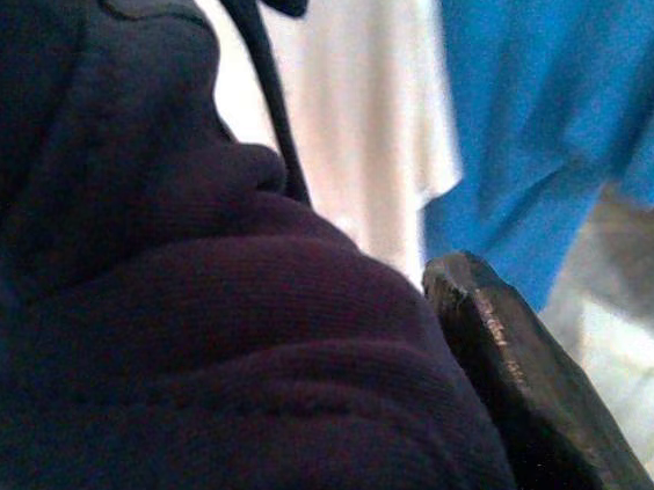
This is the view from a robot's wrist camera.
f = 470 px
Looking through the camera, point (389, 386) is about 2 inches away.
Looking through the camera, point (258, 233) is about 3 inches away.
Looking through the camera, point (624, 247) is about 36 inches away.
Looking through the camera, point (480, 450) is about 2 inches away.
